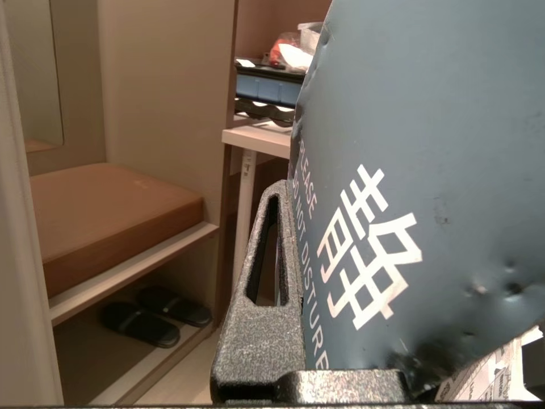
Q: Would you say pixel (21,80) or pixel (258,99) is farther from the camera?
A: pixel (258,99)
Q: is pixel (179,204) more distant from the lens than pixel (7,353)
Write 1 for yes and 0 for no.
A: 1
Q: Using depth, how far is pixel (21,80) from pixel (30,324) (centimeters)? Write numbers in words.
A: ninety-eight centimetres
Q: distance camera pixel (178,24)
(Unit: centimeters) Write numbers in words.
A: ninety-nine centimetres
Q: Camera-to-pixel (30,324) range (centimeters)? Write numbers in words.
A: forty-one centimetres
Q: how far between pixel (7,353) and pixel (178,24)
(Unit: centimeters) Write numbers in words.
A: eighty-eight centimetres
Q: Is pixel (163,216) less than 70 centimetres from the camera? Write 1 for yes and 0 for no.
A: 0
